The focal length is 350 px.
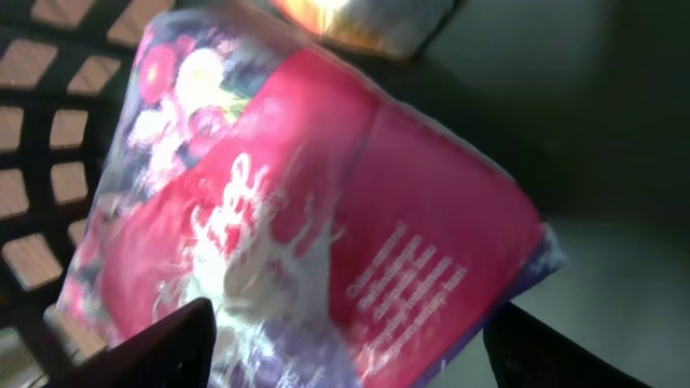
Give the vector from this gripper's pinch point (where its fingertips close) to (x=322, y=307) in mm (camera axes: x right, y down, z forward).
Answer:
(-6, -3, 0)

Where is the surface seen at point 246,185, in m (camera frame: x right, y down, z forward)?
(-0.026, -0.002, 0.090)

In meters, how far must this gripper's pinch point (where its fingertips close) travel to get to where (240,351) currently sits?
0.037

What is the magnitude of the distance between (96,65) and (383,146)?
0.402 feet

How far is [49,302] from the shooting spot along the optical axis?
14.0 centimetres

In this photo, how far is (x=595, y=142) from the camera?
112 millimetres

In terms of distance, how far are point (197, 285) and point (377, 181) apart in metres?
0.064

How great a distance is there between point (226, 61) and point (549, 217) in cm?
11.3

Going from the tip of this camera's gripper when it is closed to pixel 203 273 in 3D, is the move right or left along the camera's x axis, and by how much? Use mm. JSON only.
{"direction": "left", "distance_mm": 42}

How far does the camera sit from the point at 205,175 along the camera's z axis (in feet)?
0.304

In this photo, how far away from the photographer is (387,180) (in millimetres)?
84

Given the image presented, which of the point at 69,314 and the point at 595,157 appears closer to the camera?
the point at 595,157

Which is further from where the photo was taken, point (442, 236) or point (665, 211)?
point (665, 211)

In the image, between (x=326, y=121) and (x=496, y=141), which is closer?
(x=326, y=121)

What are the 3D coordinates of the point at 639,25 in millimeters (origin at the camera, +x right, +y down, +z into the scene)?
(86, -50, 102)

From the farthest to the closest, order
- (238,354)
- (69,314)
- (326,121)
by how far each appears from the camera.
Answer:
(69,314) > (238,354) > (326,121)

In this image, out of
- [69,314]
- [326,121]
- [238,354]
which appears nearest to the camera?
[326,121]

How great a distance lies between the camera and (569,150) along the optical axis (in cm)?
11.4

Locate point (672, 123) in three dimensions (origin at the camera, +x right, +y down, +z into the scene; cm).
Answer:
(9.8, -2.2, 10.4)

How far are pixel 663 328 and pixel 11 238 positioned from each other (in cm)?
24.2

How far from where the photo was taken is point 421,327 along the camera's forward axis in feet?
0.292

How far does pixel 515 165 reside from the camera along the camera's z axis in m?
0.121

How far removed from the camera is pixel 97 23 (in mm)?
118

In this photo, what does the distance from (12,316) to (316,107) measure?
14.4 cm

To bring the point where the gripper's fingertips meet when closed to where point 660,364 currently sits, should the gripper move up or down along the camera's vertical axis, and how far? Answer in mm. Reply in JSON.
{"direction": "down", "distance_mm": 24}

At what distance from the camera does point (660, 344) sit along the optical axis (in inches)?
4.61
